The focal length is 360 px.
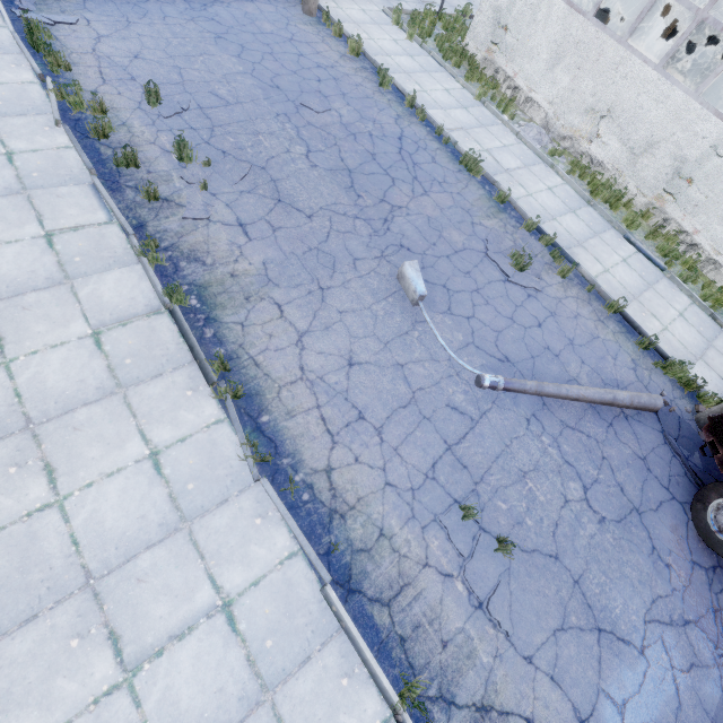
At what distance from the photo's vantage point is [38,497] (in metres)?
4.09

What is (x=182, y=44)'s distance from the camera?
29.9 feet

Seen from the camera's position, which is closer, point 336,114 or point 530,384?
point 530,384

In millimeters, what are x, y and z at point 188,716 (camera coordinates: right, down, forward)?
(-1725, 3534, 3596)

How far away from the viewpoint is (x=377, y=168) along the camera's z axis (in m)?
8.91

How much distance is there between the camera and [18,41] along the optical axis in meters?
7.33

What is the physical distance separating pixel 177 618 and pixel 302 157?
28.5 ft

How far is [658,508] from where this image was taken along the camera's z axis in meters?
6.37

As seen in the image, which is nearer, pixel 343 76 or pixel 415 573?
pixel 415 573

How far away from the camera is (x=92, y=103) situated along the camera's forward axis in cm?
697

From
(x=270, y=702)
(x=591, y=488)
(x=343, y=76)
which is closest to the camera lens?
(x=270, y=702)

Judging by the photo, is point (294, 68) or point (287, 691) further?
point (294, 68)

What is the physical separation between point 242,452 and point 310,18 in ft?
46.8

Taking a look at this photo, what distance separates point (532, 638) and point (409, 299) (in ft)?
18.1

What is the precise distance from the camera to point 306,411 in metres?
5.44

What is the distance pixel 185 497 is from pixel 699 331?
12295 millimetres

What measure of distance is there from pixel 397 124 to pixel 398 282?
5.87 metres

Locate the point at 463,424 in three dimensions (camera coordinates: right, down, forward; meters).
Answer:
(1.72, 1.06, 6.09)

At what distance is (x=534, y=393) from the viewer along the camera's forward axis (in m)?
6.59

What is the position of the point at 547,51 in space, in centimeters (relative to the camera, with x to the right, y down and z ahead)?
(608, -1015, 1183)

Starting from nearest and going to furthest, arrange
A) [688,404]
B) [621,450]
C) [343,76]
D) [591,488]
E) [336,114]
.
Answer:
[591,488] → [621,450] → [688,404] → [336,114] → [343,76]

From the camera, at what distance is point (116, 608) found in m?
3.81

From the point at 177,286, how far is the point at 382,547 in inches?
187
